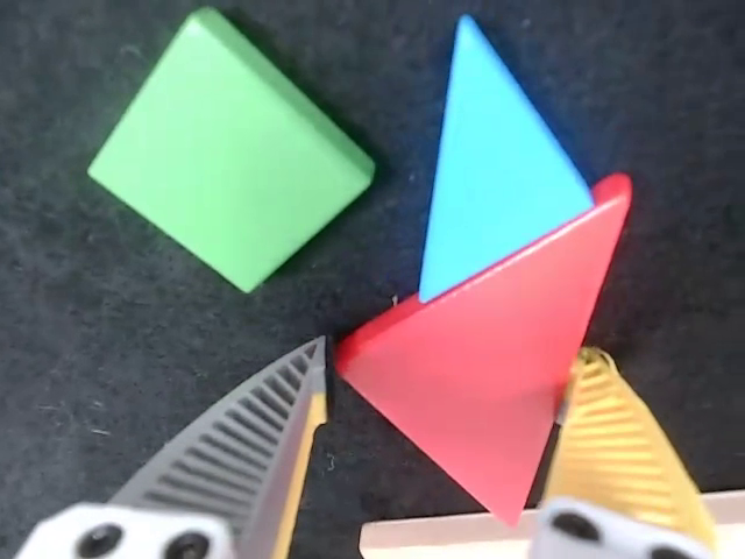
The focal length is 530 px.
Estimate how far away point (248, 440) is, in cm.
9.1
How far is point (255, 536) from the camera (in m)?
0.076
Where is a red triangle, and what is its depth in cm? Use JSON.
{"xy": [477, 337], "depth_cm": 10.0}
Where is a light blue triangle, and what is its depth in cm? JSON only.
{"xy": [494, 163], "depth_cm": 8.0}
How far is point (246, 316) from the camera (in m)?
0.114
